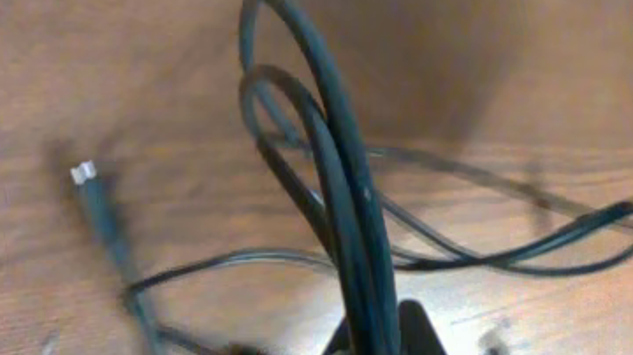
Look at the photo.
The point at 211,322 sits 254mm from the camera.
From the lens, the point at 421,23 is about 322mm away.
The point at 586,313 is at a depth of 396mm.
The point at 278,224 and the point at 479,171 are 139mm apart.
